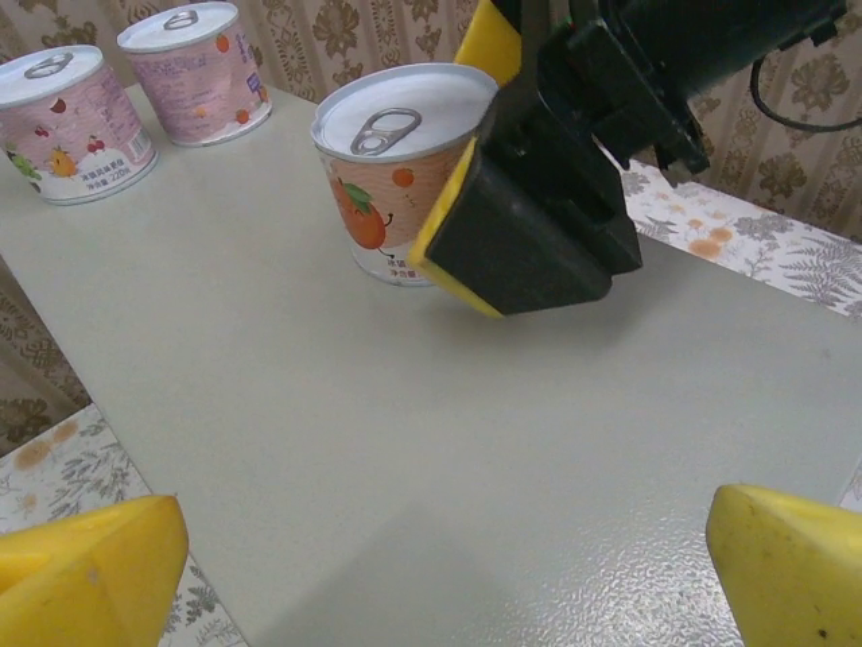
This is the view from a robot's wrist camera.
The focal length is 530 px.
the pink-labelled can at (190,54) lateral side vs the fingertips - Left
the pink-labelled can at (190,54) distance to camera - 30.4 cm
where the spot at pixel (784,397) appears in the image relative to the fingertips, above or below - Above
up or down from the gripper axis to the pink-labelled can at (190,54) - Up
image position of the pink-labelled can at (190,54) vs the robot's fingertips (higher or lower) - Higher
